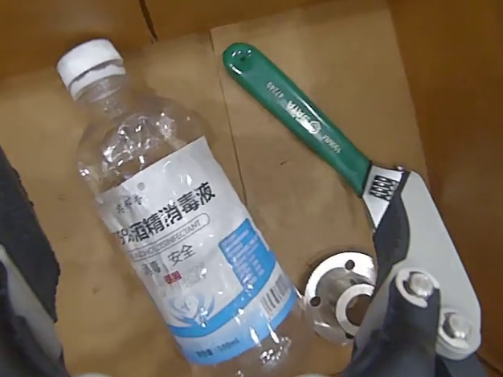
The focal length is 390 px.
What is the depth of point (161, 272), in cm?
16.5
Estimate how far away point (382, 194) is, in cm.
22.1
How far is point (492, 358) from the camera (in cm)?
21.1
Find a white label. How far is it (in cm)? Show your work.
Location: (217, 284)
Edge pixels: (147, 168), (253, 345)
Apparent span = √((253 - 147)² + (345 - 168)²) = 206 px
Actual span ≈ 9.0 cm
Distance from the camera = focal length × actual span / apparent span = 390 × 9.0 / 206 = 17.0 cm
